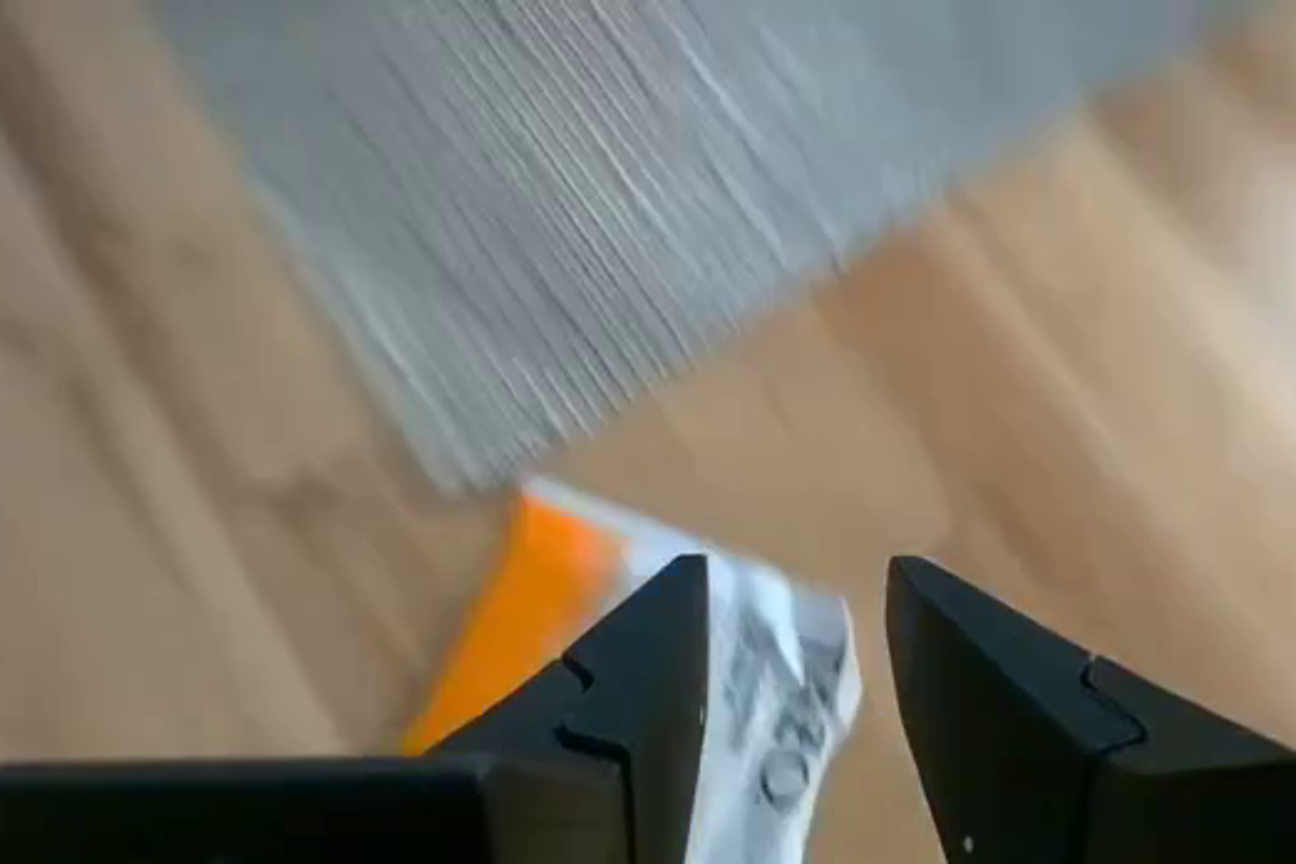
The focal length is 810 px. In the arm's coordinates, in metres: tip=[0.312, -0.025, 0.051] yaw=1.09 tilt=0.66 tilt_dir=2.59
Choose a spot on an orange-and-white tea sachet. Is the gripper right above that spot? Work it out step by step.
Orange-and-white tea sachet: at (758, 701)
Spot straight below the gripper: (769, 625)
Offset right in the picture ≈ -0.002 m
Offset up in the picture ≈ -0.016 m
Picture right, in the arm's axes = (cos(yaw), sin(yaw)) = (cos(1.09), sin(1.09)) = (0.462, 0.887)
Picture up, in the arm's axes = (-sin(yaw), cos(yaw)) = (-0.887, 0.462)
Move = offset right × picture right + offset up × picture up = -0.002 × (0.462, 0.887) + (-0.016) × (-0.887, 0.462) = (0.013, -0.009) m
Target = tip + move = (0.312, -0.025) + (0.013, -0.009) = (0.325, -0.034) m
Distance to move = √(0.013² + (-0.009)²) = 0.016 m
Lined up (within 0.02 m)? 0.016 < 0.02, so yes
